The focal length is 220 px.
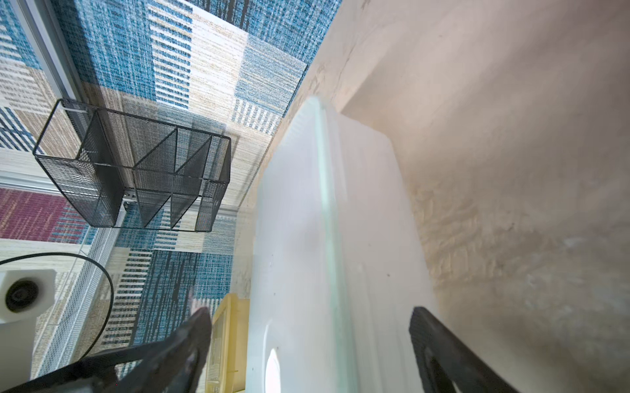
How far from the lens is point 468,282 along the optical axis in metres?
0.114

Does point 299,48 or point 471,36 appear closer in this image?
point 471,36

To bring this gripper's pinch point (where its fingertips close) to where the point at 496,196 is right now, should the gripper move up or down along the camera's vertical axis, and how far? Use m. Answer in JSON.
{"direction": "up", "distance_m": 0.050}

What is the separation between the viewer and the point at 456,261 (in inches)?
4.73

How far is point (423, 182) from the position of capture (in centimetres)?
14.7

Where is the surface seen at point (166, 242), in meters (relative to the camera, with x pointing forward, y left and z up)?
(0.763, 0.499, -0.155)

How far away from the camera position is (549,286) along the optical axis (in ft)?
0.288

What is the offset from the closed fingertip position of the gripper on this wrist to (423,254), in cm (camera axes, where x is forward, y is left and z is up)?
(4.3, -6.9, 1.6)

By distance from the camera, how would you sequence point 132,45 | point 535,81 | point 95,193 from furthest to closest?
1. point 95,193
2. point 132,45
3. point 535,81

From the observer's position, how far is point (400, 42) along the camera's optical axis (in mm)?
188

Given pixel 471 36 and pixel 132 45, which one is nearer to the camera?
pixel 471 36

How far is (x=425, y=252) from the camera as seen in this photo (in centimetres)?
13.7

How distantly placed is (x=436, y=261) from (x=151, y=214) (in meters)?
0.744

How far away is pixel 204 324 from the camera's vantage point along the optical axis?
89 millimetres

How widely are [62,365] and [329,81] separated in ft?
2.806

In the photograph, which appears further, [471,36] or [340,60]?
[340,60]

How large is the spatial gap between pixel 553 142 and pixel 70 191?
2.284ft

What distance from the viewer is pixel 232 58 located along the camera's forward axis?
0.408 meters

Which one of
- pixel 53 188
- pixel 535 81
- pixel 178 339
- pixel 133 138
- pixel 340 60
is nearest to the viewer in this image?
pixel 178 339

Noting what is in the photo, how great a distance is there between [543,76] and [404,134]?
0.076m

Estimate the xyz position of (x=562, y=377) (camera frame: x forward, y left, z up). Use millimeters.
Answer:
(81, -92, -63)

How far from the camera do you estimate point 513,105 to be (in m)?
0.109

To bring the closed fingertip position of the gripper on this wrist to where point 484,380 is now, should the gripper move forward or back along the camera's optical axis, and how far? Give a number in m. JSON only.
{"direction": "back", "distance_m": 0.036}

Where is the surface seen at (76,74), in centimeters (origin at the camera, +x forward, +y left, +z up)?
(39.5, 42.0, 20.1)

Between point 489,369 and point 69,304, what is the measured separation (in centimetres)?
89.4

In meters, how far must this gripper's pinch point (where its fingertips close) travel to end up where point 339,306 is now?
0.013

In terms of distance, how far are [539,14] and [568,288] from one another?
0.116m
